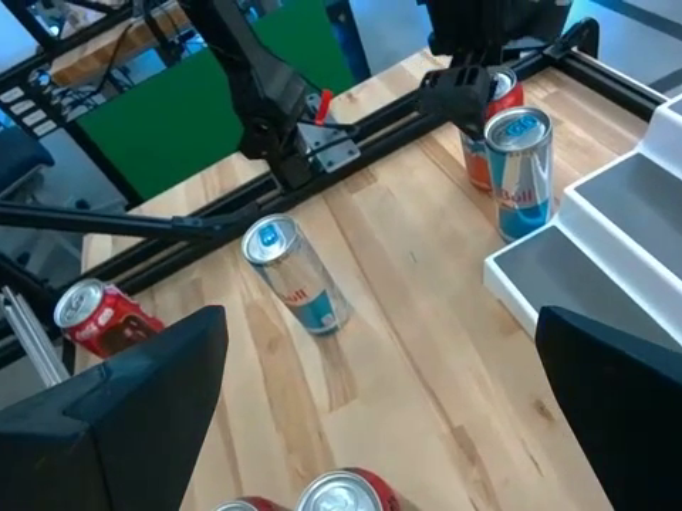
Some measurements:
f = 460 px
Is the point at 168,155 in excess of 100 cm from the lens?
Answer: yes
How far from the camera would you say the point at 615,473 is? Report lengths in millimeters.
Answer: 81 mm
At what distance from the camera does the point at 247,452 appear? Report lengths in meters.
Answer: 0.431 m
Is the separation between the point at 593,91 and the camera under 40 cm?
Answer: no
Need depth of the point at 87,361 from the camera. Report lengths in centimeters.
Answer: 57.7 cm
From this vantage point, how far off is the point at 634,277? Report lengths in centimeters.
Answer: 34.6 cm
